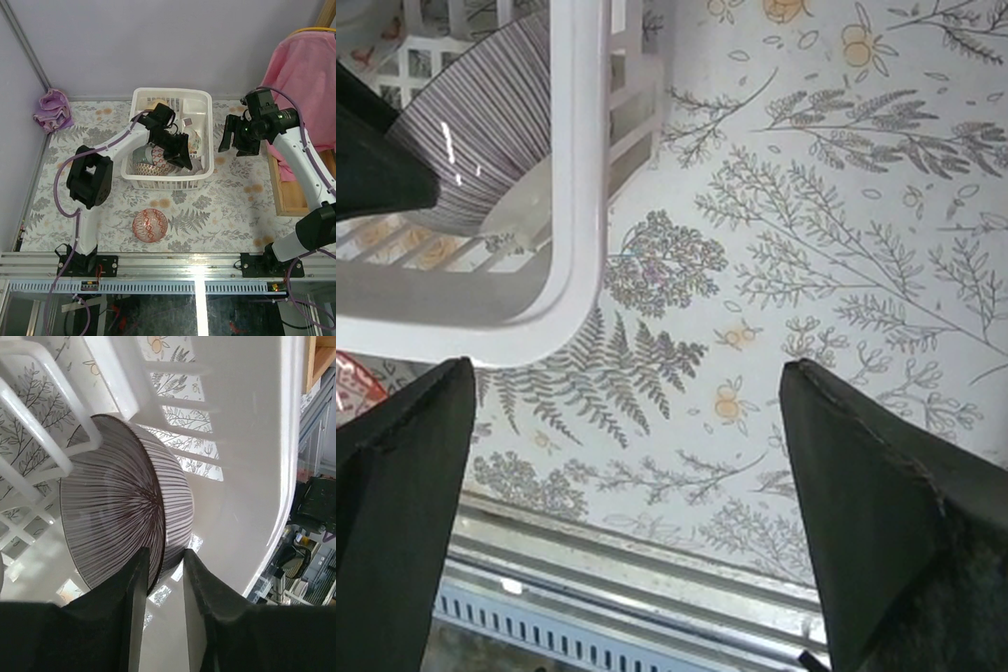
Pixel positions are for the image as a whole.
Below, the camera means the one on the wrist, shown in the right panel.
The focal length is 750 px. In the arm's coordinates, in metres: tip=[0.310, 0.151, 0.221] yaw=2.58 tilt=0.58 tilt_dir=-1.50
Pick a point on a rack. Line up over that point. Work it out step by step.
Rack: at (576, 73)
Spot straight below the gripper: (807, 115)
Error right in the picture ≈ -0.043 m
Error up in the picture ≈ 0.040 m
Picture right, in the arm's axes = (cos(yaw), sin(yaw)) = (cos(2.58), sin(2.58)) = (-0.846, 0.533)
Picture up, in the arm's axes = (-sin(yaw), cos(yaw)) = (-0.533, -0.846)
Move = error right * picture right + error up * picture up = -0.043 * (-0.846, 0.533) + 0.040 * (-0.533, -0.846) = (0.015, -0.057) m
Target = tip + move = (0.310, 0.151) + (0.015, -0.057) = (0.325, 0.094) m
Distance to move = sqrt(0.015^2 + (-0.057)^2) = 0.059 m
Lined up to begin with (within 0.02 m)? 0.059 >= 0.02, so no
